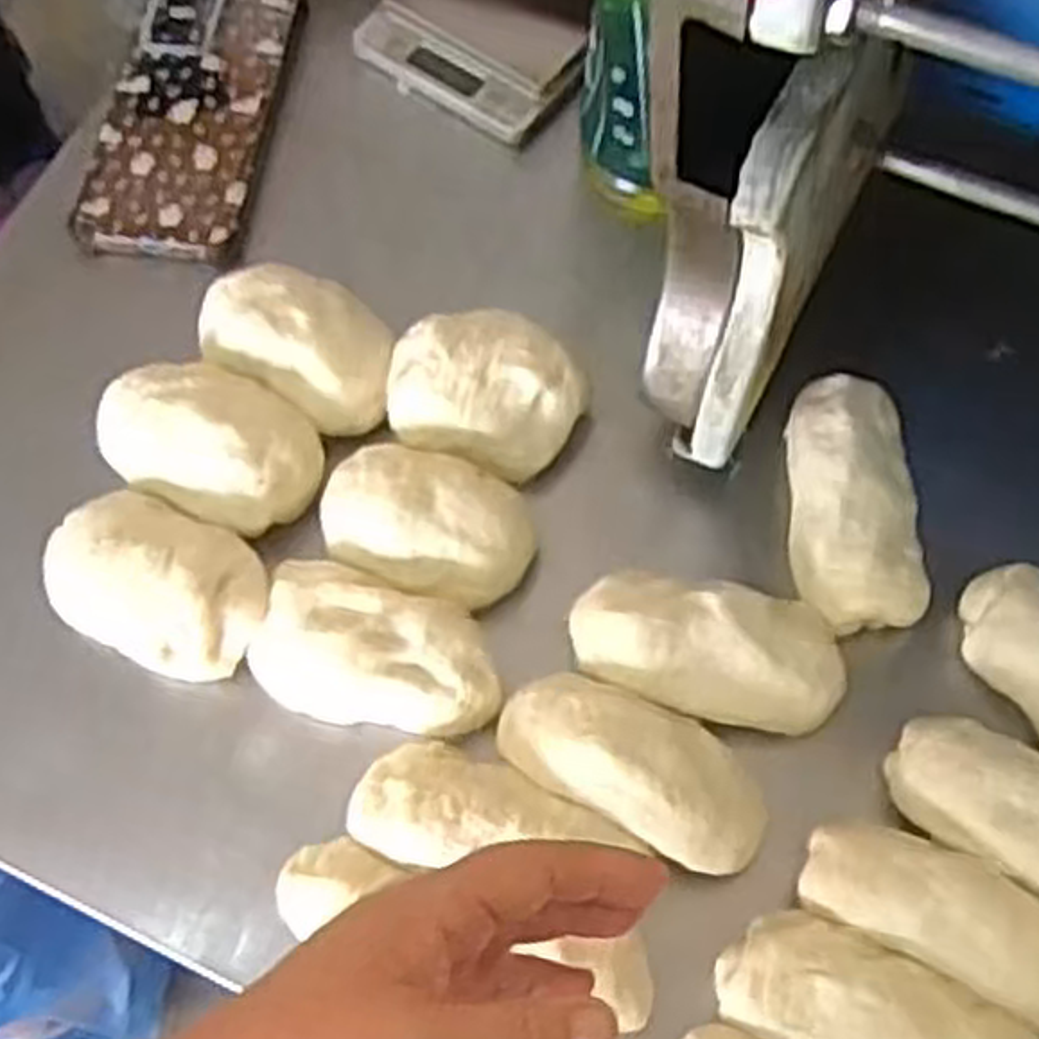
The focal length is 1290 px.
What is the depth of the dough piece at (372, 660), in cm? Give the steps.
Endpoints: (261, 620), (501, 705)
True span ≈ 10.2 cm
Span in the image = √((501 - 261)² + (705 - 620)²) = 255 px
Distance from the camera = focal length · true span / span in the image = 1290 · 10.2 / 255 = 51.6 cm
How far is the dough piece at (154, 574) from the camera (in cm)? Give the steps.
Endpoints: (47, 540), (254, 632)
True span ≈ 9.2 cm
Span in the image = √((254 - 47)² + (632 - 540)²) = 227 px
Distance from the camera = focal length · true span / span in the image = 1290 · 9.2 / 227 = 52.3 cm
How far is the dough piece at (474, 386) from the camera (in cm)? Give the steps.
Endpoints: (385, 400), (588, 400)
True span ≈ 8.7 cm
Span in the image = 588 - 385 = 203 px
Distance from the camera = focal length · true span / span in the image = 1290 · 8.7 / 203 = 55.3 cm
